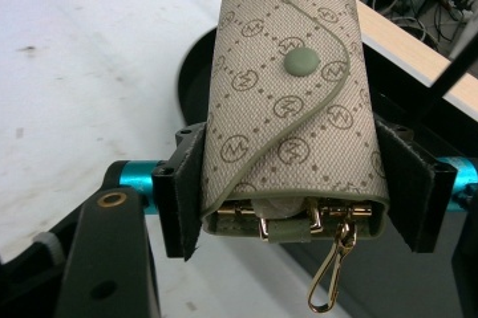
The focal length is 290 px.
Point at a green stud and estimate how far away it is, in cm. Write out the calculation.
Position in the image: (302, 60)
Edge pixels: (284, 62), (319, 62)
Span in the image = 319 - 284 = 35 px
True span ≈ 1.1 cm
Depth = focal length * true span / span in the image = 290 * 1.1 / 35 = 9.1 cm
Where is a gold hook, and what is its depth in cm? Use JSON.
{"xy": [345, 236], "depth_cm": 9.0}
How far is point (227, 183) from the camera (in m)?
0.085
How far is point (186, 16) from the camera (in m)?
0.262
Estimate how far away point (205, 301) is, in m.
0.152
